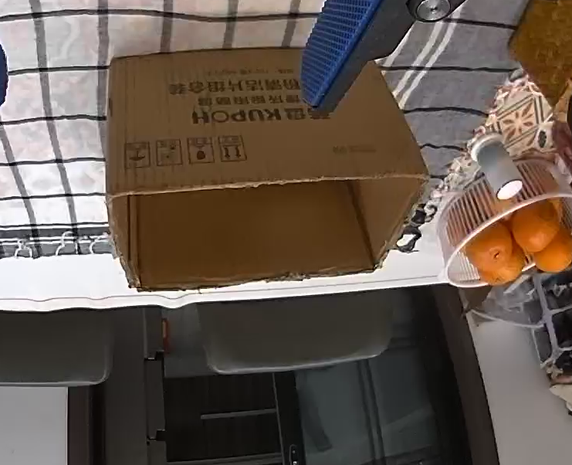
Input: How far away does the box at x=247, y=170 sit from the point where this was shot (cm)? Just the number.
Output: 30.7
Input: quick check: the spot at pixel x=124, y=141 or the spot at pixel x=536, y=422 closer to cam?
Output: spot at pixel x=124, y=141
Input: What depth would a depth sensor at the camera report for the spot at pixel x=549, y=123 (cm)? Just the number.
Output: 56.4
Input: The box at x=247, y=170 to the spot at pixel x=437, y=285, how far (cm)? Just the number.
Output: 186.4
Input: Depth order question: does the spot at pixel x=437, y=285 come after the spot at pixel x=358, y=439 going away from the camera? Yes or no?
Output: yes
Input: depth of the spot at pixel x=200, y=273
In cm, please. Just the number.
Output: 42.0
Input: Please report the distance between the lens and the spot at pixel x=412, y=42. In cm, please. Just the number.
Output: 41.7
